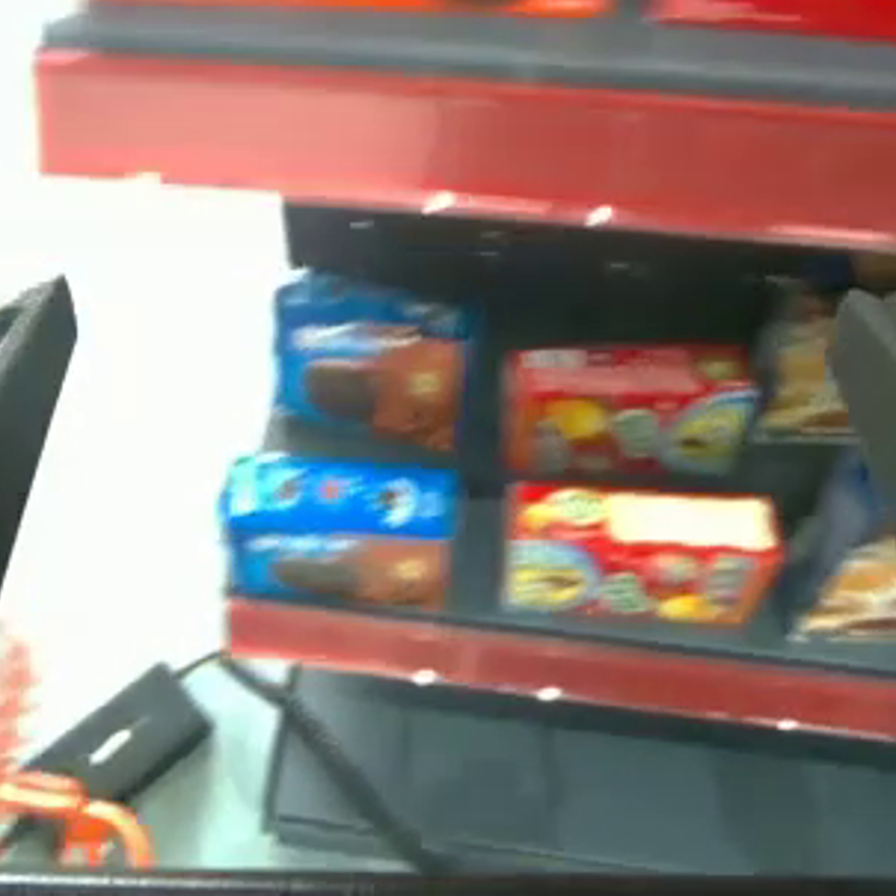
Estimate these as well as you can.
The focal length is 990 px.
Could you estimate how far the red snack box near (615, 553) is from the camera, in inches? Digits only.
21.8
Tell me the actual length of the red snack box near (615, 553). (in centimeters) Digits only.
14.7
